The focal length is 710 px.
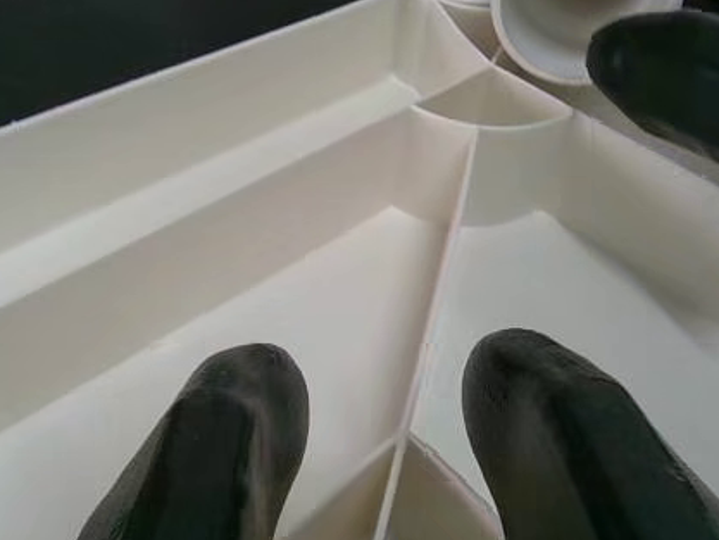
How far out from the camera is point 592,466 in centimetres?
6.5

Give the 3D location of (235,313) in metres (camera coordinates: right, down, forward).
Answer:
(-0.031, 0.011, 0.174)

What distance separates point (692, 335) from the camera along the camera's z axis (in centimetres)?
18.7

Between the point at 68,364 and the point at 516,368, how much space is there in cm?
10.6

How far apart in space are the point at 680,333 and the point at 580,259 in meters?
0.034

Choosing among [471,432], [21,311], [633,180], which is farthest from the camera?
[633,180]

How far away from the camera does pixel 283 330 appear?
172 millimetres

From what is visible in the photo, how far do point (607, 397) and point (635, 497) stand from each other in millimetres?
14

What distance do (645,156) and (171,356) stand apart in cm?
13.4

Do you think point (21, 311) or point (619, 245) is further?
point (619, 245)

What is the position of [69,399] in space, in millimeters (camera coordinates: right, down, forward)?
(-64, 28, 150)

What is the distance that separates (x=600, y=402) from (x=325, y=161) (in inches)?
4.92

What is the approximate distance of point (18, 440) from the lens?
0.463 ft

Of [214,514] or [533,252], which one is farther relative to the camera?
[533,252]

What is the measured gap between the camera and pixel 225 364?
0.285ft

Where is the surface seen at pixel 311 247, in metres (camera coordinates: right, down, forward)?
(-0.013, -0.006, 0.193)

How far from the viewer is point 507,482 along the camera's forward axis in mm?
84

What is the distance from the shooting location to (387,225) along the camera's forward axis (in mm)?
206

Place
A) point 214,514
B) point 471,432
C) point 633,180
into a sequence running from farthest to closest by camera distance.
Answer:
point 633,180 → point 471,432 → point 214,514

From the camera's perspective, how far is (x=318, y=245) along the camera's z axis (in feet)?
0.638

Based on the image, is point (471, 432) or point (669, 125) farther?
point (669, 125)

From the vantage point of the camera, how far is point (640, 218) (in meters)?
0.200

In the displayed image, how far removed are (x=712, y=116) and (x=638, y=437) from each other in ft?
0.323
